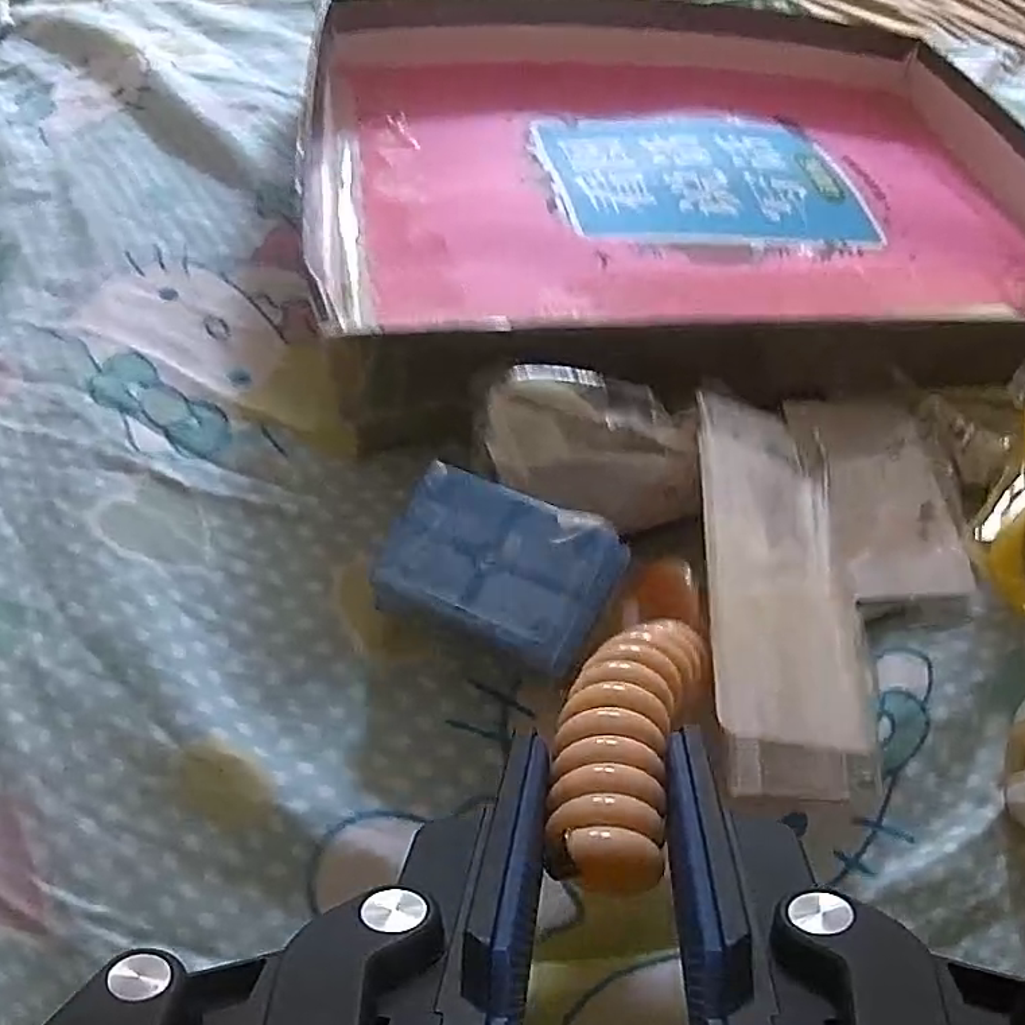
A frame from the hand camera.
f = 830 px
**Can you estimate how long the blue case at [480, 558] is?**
4.4 cm.

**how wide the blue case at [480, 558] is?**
3.0 cm.

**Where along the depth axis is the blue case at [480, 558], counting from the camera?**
15.8 cm.

